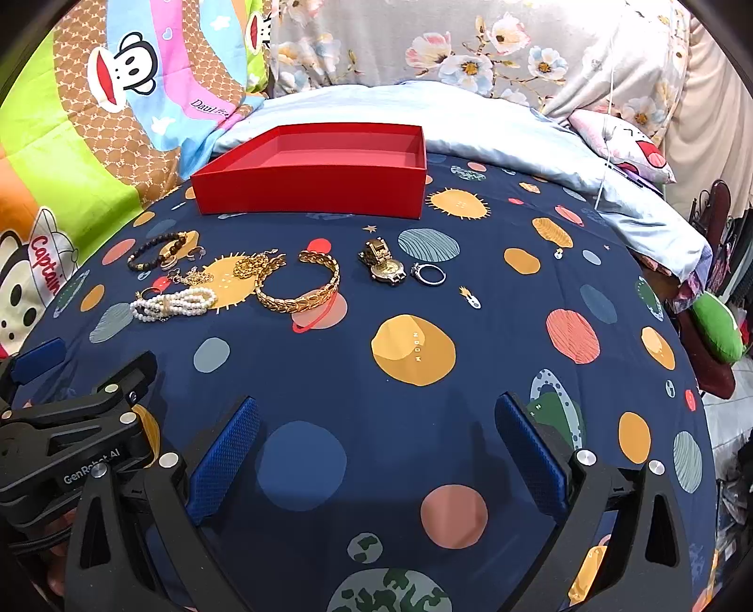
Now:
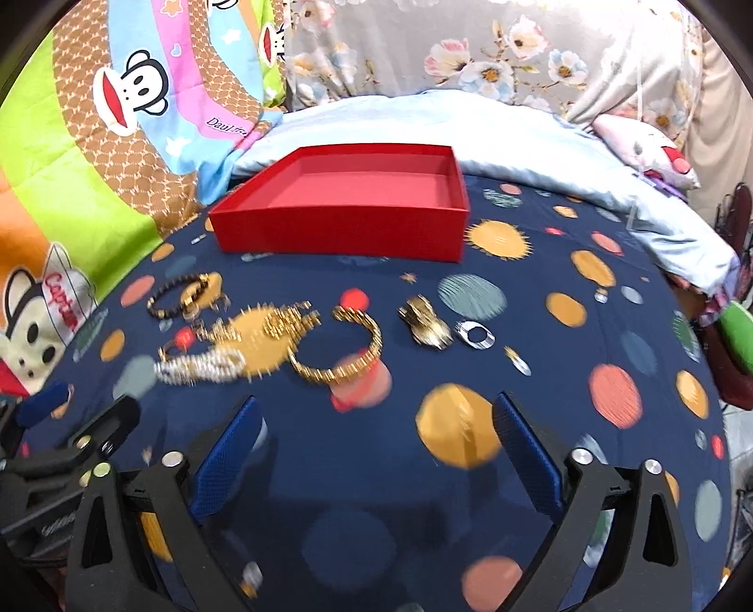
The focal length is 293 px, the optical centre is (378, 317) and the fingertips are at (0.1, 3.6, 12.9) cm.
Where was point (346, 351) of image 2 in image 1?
[309, 287]
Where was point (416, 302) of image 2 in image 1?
[373, 243]
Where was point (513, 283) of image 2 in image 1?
[471, 238]
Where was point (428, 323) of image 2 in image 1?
[384, 261]
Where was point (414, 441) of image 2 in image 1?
[368, 360]
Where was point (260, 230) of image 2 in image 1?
[236, 190]
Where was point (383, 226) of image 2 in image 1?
[348, 184]
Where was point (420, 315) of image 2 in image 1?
[377, 254]
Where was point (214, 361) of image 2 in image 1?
[186, 298]
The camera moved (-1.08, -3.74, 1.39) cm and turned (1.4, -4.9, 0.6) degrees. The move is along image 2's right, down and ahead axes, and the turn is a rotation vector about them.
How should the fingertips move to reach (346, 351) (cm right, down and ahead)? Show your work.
Match in image 1: (309, 287)
Lens distortion: small
Corrected for the turn = (309, 287) rotated by (-1.4, 4.9, -0.6) degrees = (335, 295)
Disparity in y = 295 - 351 = -56 px
Pixels from centre = 295 - 317 = -22 px
Depth = (focal length * move down - pixels from centre * move ahead) / disparity = (293 * (-3.74) - (-22) * 1.39) / (-56) = (-1095.82 - (-30.58)) / (-56) = -1065.24 / (-56) = 19.0 cm
Right of the camera = (x - centre x) * depth / focal length = (346 - 378) * 19.0 / 293 = -2.1 cm
Down from the camera = (y - centre y) * depth / focal length = (351 - 317) * 19.0 / 293 = 2.2 cm
From the fingertips = (right, down, depth) - fingertips = (-2.1, 2.2, 19.0) - (0.1, 3.6, 12.9) = (-2.2, -1.4, 6.1) cm
Would closing now pinch that exact spot? no
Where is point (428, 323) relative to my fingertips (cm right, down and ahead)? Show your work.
Match in image 1: (384, 261)
Lens distortion: small
Corrected for the turn = (384, 261) rotated by (-1.4, 4.9, -0.6) degrees = (409, 268)
Disparity in y = 268 - 323 = -55 px
Pixels from centre = 268 - 317 = -49 px
Depth = (focal length * move down - pixels from centre * move ahead) / disparity = (293 * (-3.74) - (-49) * 1.39) / (-55) = (-1095.82 - (-68.11)) / (-55) = -1027.71 / (-55) = 18.7 cm
Right of the camera = (x - centre x) * depth / focal length = (428 - 378) * 18.7 / 293 = 3.2 cm
Down from the camera = (y - centre y) * depth / focal length = (323 - 317) * 18.7 / 293 = 0.4 cm
From the fingertips = (right, down, depth) - fingertips = (3.2, 0.4, 18.7) - (0.1, 3.6, 12.9) = (3.1, -3.2, 5.8) cm
Would closing now pinch that exact spot? no
